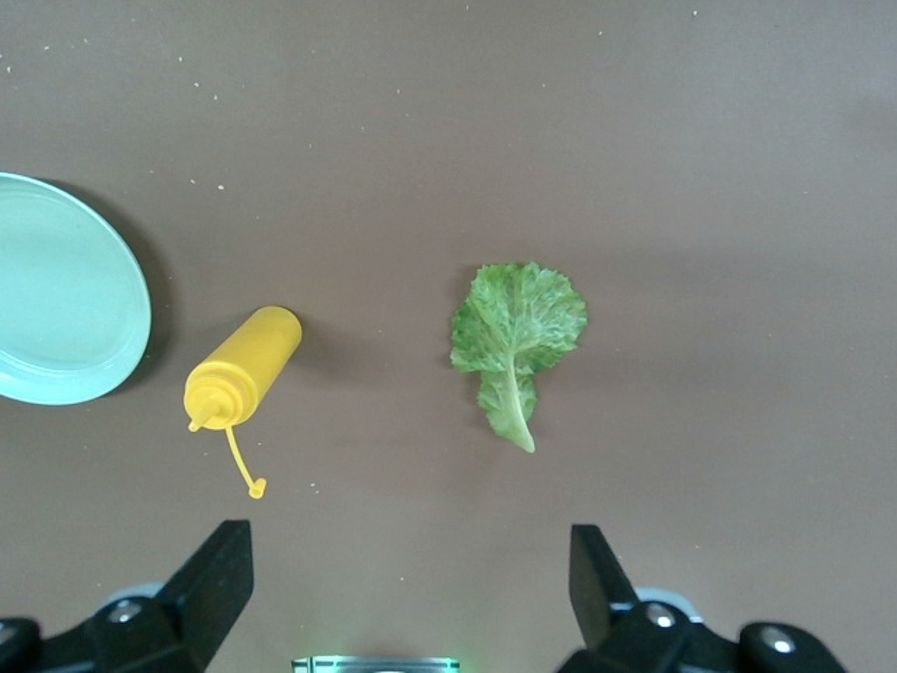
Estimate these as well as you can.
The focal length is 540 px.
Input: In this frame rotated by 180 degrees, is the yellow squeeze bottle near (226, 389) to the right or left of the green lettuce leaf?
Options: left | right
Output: right
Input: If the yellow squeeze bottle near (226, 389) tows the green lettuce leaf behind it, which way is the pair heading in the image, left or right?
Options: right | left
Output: left
